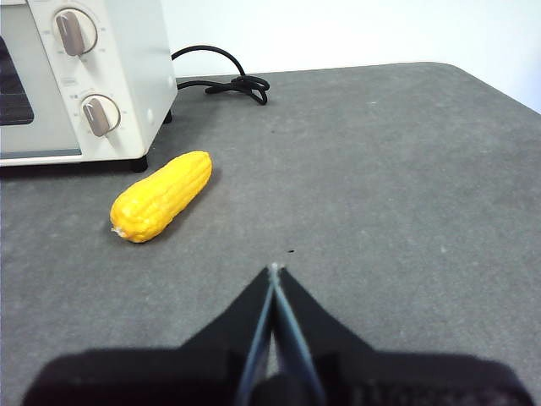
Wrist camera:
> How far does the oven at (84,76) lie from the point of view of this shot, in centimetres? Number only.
35.0
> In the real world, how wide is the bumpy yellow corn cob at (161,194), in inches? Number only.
1.7
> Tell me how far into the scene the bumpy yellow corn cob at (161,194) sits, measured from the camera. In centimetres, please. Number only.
32.8
